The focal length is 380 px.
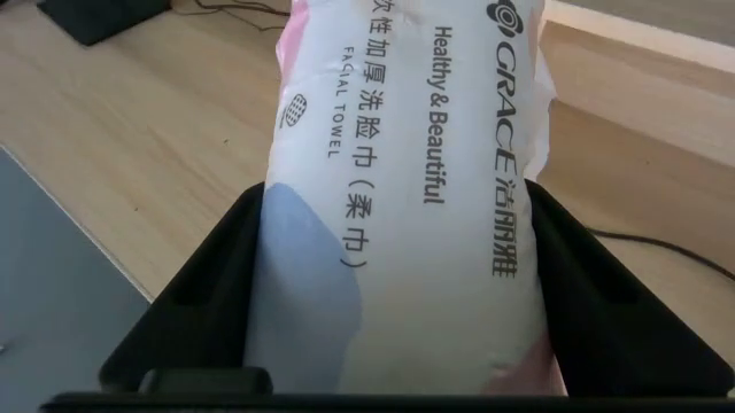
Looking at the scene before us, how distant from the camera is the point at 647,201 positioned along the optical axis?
17.23 inches

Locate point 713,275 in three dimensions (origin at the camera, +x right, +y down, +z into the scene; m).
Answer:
(0.349, 0.072, 0.378)

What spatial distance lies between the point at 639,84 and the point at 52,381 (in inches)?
65.12

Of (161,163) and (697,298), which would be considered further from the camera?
(161,163)

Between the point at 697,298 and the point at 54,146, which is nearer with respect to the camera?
the point at 697,298

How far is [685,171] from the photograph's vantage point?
18.04 inches

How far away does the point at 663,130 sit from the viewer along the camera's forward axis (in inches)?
17.50

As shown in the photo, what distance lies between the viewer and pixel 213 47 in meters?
0.672

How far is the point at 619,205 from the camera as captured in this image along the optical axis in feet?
1.422

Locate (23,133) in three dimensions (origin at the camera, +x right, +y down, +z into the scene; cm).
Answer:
(-48.2, -10.0, 53.1)

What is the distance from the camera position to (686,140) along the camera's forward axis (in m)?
0.437

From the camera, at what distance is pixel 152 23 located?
72.6 centimetres

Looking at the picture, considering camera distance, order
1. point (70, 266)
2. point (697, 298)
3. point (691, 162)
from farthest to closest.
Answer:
point (70, 266)
point (691, 162)
point (697, 298)

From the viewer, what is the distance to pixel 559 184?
453mm

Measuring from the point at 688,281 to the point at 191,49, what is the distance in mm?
780

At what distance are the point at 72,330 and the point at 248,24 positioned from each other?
1228 millimetres

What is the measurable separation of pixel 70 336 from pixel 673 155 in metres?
1.673

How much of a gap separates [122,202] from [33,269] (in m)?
1.395

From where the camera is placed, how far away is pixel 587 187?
45.0cm

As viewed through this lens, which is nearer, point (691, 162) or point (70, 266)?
point (691, 162)

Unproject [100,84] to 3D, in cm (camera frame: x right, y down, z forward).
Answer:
(-42.5, -19.3, 60.3)

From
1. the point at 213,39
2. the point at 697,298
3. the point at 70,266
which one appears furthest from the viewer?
the point at 70,266

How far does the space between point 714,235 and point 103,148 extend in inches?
29.50
